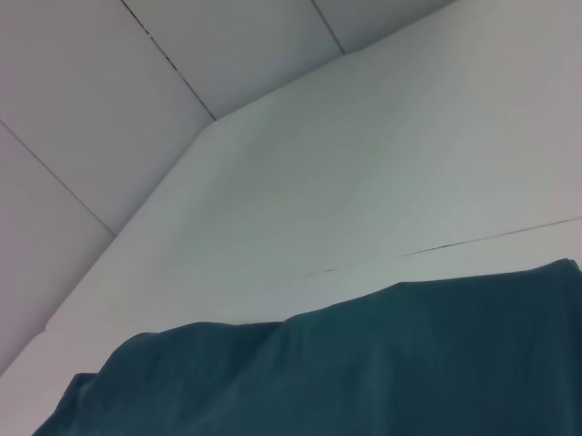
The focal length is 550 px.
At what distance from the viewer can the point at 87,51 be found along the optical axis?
1.070m

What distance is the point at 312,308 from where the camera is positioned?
495 mm

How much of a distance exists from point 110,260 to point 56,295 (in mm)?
107

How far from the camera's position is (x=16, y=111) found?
95.6 centimetres

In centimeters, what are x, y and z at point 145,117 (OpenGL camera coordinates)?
(-29.9, 20.6, -115.0)

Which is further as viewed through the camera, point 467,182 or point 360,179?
point 360,179

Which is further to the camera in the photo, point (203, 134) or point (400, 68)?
point (203, 134)

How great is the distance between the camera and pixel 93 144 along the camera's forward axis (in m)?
1.054

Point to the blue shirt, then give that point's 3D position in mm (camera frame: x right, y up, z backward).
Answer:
(364,365), at (52, -104, -392)

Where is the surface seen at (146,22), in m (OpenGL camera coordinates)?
(-0.297, 0.402, -1.154)

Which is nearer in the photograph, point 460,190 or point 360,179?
point 460,190

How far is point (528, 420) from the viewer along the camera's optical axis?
0.286 metres

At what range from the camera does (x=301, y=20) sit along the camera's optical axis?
101.0 cm

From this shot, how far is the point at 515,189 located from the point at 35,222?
0.792 metres

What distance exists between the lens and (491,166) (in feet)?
1.612

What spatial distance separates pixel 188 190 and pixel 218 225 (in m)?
0.238

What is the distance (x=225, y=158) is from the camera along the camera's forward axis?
99.9 centimetres

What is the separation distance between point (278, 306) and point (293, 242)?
9.8cm
